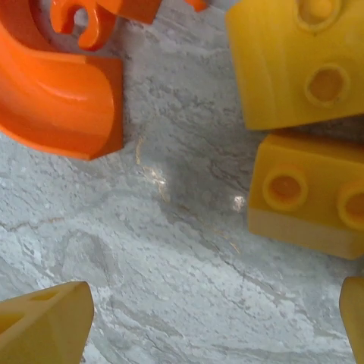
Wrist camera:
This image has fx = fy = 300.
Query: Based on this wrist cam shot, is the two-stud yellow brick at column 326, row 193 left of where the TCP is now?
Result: No.
